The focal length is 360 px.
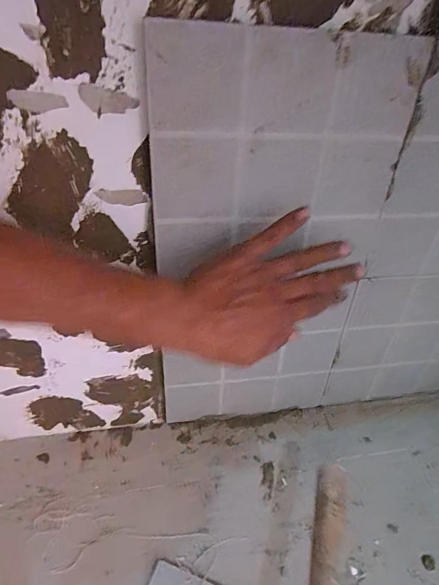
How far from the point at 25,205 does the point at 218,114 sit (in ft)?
0.679

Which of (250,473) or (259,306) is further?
(250,473)

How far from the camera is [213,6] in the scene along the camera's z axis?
0.295 m

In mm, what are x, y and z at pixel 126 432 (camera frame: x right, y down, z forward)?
(-140, 211, 550)

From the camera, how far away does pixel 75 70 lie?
0.304 m

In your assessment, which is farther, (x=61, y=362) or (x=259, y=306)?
(x=61, y=362)

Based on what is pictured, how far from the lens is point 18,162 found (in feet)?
1.107

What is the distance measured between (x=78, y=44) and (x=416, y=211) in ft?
1.229

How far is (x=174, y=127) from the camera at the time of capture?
0.323 metres

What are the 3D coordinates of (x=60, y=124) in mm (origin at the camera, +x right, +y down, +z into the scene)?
(-142, -150, 325)

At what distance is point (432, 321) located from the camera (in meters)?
0.514

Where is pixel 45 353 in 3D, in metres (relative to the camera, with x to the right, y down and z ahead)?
(-0.222, 0.077, 0.465)

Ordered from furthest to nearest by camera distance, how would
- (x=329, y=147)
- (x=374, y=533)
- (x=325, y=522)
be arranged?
(x=374, y=533) → (x=329, y=147) → (x=325, y=522)

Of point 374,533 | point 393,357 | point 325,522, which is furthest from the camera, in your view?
point 393,357

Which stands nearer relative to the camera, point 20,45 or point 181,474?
point 20,45

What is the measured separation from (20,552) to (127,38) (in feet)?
1.795

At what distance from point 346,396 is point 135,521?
368mm

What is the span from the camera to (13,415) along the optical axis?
51.4 centimetres

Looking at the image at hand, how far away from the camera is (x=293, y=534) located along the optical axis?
444 mm

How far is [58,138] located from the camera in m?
0.331

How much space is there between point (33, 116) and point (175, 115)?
0.124 metres

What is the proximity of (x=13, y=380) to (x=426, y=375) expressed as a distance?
630 millimetres

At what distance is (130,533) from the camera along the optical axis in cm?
43.7
